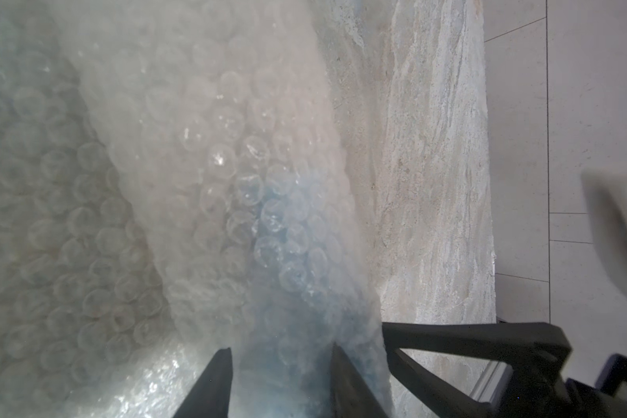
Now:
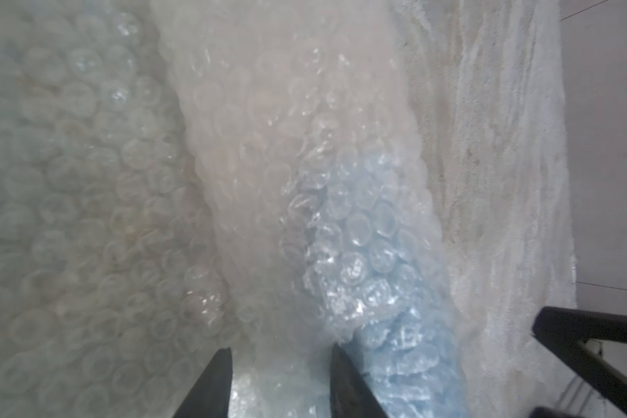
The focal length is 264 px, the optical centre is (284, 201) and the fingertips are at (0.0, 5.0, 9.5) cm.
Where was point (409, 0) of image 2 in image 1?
[342, 17]
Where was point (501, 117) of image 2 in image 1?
[430, 129]
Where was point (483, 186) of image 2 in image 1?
[412, 193]
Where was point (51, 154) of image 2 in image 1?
out of view
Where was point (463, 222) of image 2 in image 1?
[394, 227]
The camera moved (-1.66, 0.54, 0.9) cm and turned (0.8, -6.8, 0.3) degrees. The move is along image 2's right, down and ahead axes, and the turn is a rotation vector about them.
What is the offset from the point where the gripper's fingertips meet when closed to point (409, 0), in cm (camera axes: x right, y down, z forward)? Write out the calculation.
In image 1: (342, 17)
Lens distortion: small
Corrected for the turn = (342, 17) rotated by (-0.8, 6.8, -0.3) degrees = (374, 16)
Disparity in x = 374 - 409 = -35 px
Pixels from centre = 374 - 284 = 90 px
Depth = (focal length * move right - pixels from centre * move ahead) / disparity = (264 * (-1.66) - 90 * 0.9) / (-35) = (-438.24 - 81) / (-35) = -519.24 / (-35) = 14.8 cm
Right of the camera: about 7.0 cm
Down from the camera: about -10.6 cm
Offset = (right, down, depth) - fingertips = (7.0, -10.6, 14.8) - (0.0, 5.0, 9.5) = (7.0, -15.6, 5.3) cm
Between the fingers? no
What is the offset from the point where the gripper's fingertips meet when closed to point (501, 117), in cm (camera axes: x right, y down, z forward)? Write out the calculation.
In image 1: (430, 129)
Lens distortion: small
Corrected for the turn = (430, 129) rotated by (-0.8, 6.8, -0.3) degrees = (473, 127)
Disparity in x = 473 - 501 = -28 px
Pixels from centre = 473 - 284 = 189 px
Depth = (focal length * move right - pixels from centre * move ahead) / disparity = (264 * (-1.66) - 189 * 0.9) / (-28) = (-438.24 - 170.1) / (-28) = -608.34 / (-28) = 21.7 cm
Right of the camera: about 17.9 cm
Down from the camera: about -6.5 cm
Offset = (right, down, depth) - fingertips = (17.9, -6.5, 21.7) - (0.0, 5.0, 9.5) = (17.9, -11.5, 12.2) cm
Between the fingers? no
